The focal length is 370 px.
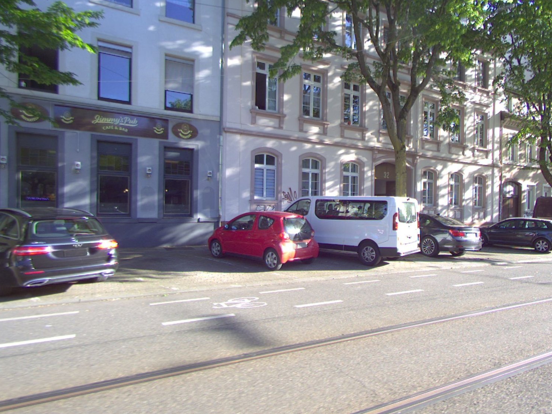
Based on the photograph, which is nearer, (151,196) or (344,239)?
(344,239)

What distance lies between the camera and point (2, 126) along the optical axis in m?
11.7

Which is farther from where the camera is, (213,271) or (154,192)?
(154,192)

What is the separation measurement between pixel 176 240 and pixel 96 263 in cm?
691

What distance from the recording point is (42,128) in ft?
40.0

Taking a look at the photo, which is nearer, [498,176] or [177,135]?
[177,135]

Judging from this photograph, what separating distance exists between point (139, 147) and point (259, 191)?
4.86m

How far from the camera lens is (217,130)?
14486 millimetres

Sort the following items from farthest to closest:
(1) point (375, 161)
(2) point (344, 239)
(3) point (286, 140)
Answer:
1. (1) point (375, 161)
2. (3) point (286, 140)
3. (2) point (344, 239)

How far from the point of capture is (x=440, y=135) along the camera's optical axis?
19.9 meters

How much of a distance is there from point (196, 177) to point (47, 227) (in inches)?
305

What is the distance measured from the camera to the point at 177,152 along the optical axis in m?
14.0

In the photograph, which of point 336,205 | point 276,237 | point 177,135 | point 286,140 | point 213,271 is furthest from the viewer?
point 286,140

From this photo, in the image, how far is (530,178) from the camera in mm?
23924

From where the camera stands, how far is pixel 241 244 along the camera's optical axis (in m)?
10.3

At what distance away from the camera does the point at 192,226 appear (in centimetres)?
1412

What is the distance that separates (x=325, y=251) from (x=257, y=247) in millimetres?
3005

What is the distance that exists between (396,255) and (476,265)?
2350 millimetres

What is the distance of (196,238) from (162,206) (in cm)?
168

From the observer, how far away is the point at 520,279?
7.72 m

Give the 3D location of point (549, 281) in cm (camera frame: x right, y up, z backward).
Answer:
(598, -156, -748)

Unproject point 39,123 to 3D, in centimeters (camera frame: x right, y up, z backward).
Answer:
(-731, 248, -1211)

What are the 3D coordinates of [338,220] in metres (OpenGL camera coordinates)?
(1.91, -0.41, -11.00)
